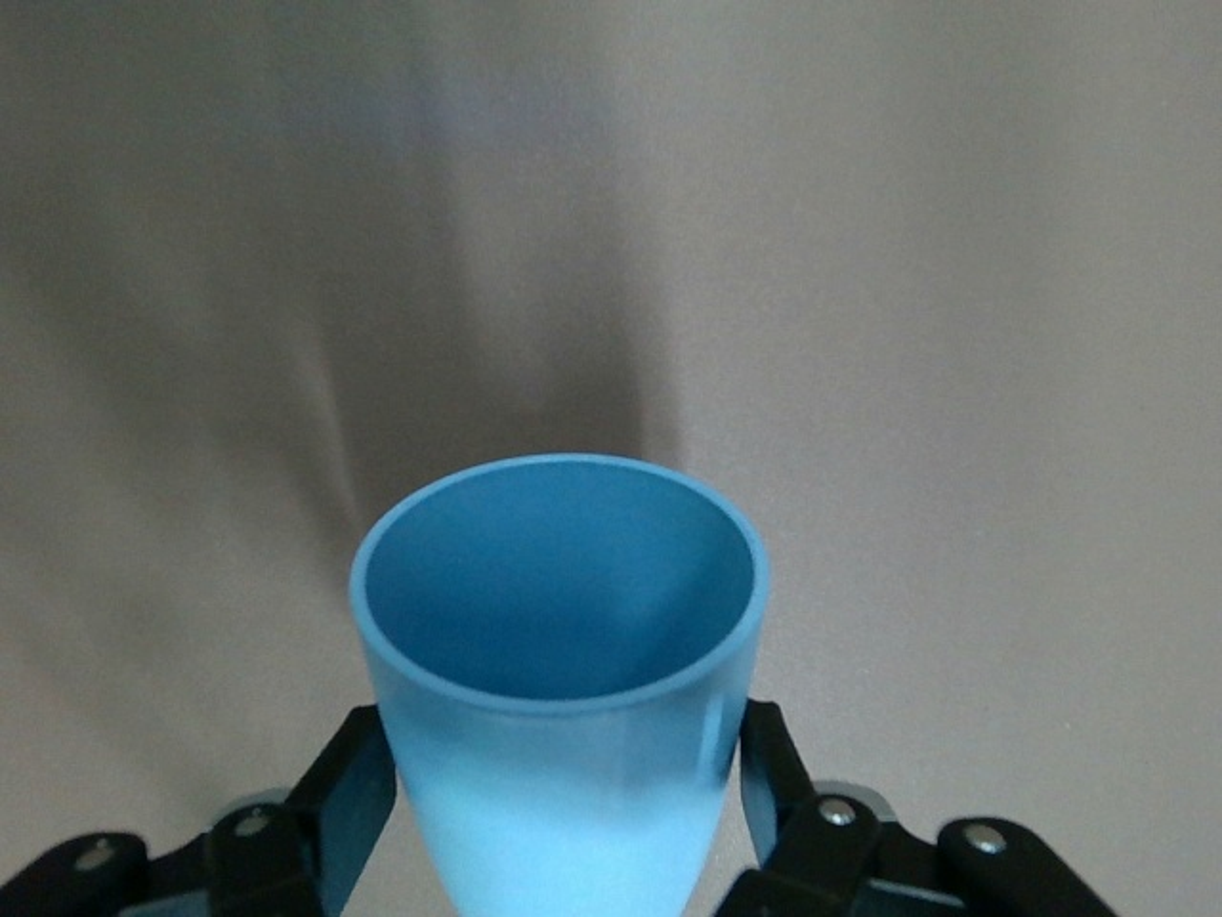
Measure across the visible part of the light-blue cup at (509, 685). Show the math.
Actual size ≈ 6.4 cm
Edge pixels: (373, 685), (747, 685)
Size in the image = 747 - 373 = 374 px
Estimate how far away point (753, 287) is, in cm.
19.3
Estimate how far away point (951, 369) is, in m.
0.204
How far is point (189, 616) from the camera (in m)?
0.193
